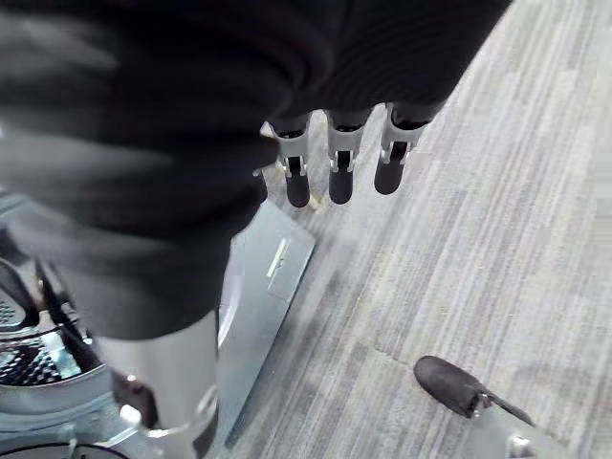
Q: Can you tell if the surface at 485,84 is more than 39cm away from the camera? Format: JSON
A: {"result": true}
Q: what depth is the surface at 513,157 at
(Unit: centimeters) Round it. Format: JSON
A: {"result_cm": 63}
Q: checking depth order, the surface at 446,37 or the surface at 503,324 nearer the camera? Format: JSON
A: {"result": "surface at 446,37"}
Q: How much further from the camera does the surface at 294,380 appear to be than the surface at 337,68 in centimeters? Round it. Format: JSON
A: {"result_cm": 56}
